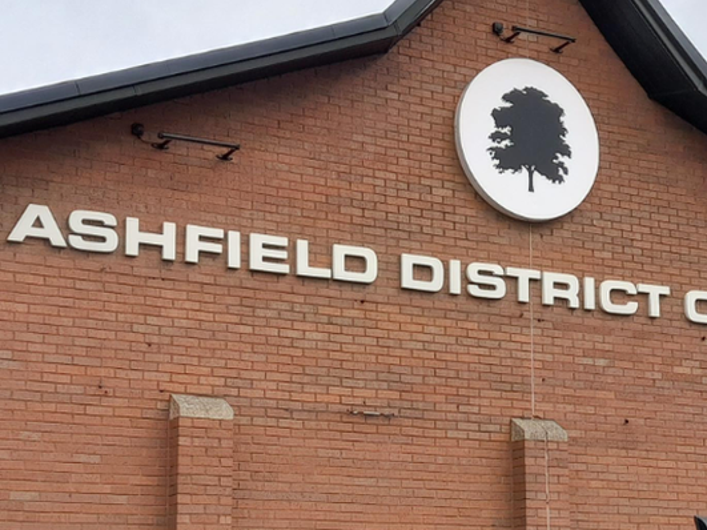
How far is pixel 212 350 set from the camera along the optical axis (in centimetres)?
1416

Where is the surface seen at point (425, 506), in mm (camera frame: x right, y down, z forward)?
(682, 2293, 14747)

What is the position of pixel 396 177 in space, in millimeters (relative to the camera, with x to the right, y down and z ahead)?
(423, -865, 15425)

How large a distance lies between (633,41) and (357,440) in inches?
215

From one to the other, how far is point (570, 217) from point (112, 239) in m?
4.99

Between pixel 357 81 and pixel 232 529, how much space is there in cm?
464

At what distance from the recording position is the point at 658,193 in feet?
55.2

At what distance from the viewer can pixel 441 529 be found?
14.8 m

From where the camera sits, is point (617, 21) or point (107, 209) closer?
point (107, 209)

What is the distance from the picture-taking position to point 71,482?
13296 millimetres

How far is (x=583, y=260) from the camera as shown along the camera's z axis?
53.2 feet

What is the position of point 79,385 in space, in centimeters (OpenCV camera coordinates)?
(-238, 104, 1353)

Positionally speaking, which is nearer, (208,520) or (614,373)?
(208,520)

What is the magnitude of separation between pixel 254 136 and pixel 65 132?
1.84m

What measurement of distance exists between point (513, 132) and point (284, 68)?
2.62 meters

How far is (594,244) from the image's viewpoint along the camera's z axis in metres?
16.3

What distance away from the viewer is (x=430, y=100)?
15.8 m

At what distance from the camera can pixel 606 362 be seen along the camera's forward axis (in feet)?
52.6

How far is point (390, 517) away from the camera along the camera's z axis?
14573 millimetres

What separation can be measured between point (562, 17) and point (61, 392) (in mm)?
6950
